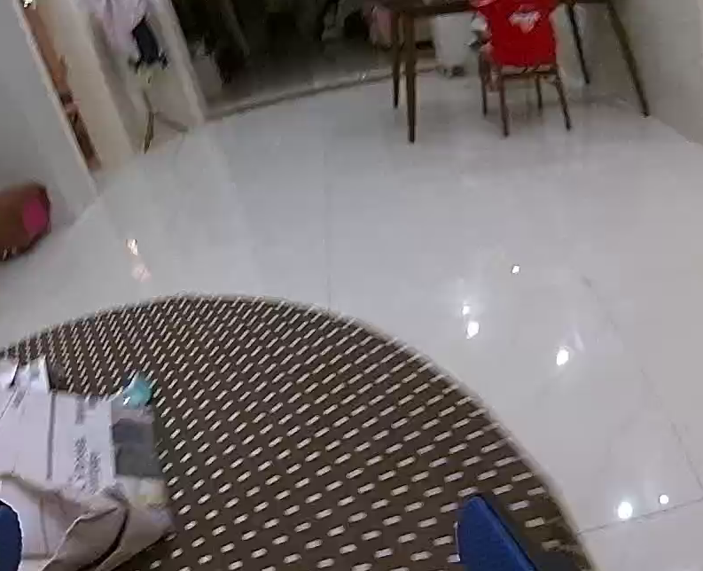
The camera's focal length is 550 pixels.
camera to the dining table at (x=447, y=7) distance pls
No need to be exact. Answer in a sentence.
It's roughly 259cm from the lens.
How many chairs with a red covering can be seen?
Just one
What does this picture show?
It shows a home interior with a patterned brown rug on a shiny pale floor and a table and chair in the background.
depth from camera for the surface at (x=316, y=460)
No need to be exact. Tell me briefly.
Close to 27cm.
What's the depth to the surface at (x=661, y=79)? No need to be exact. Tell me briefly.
Close to 251cm.
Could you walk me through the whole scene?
A glossy white tiled floor fills much of the room, with a rounded dark brown rug patterned with pale dashes in the foreground. A bag or package with some items sits on the rug at the left, and blue gripper tips show at the bottom edge. At the back there is a dark-legged table and a chair with something red over its back.
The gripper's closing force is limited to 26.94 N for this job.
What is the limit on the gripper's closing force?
26.94 N
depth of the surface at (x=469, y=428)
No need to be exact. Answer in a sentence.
It's 27cm away.
